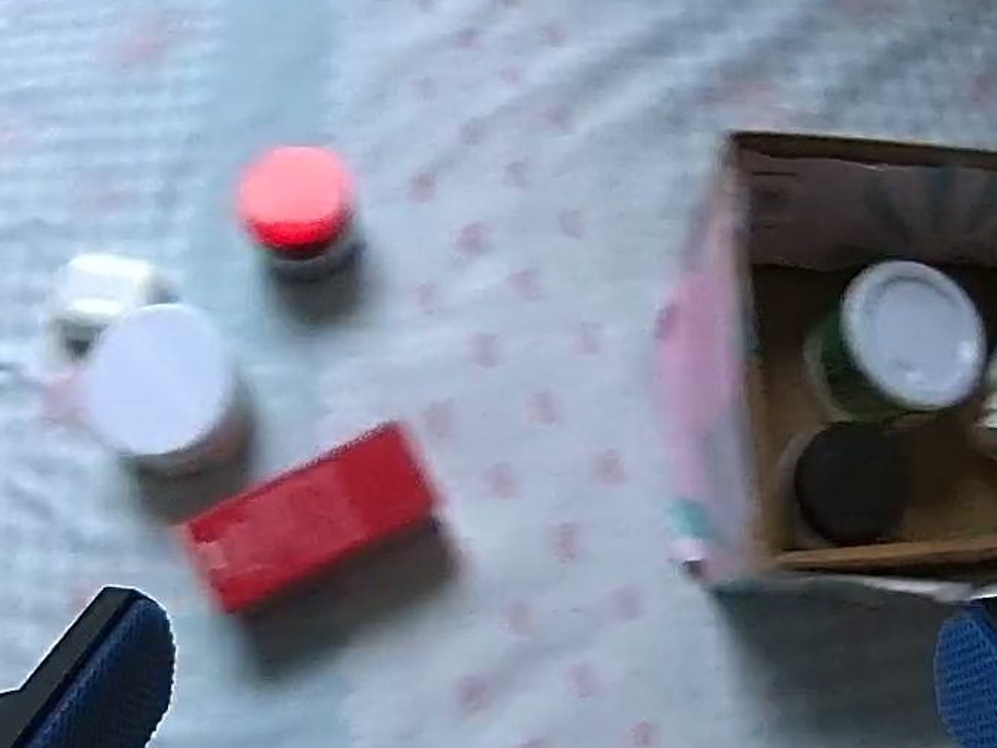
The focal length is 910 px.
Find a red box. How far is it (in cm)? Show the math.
Position in the image: (316, 536)
Edges: (286, 470), (333, 570)
Size in the image = √((333 - 286)² + (570 - 470)²) = 110 px
Physical size ≈ 4.5 cm
Depth = focal length × physical size / size in the image = 910 × 4.5 / 110 = 37.2 cm
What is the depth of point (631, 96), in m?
0.478
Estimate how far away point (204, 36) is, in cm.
47.5
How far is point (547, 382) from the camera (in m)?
0.417
